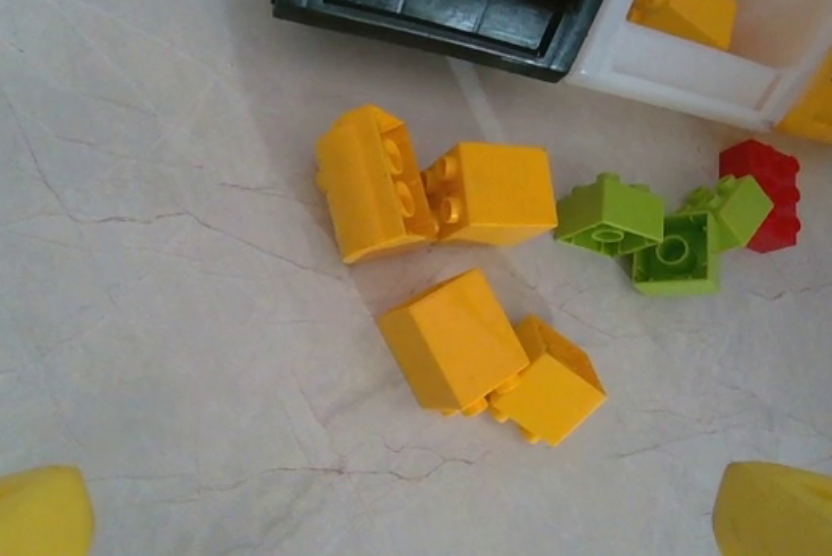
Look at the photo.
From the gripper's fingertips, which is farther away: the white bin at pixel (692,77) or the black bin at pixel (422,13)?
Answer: The white bin.
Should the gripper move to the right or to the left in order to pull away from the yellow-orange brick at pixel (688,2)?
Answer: Left.
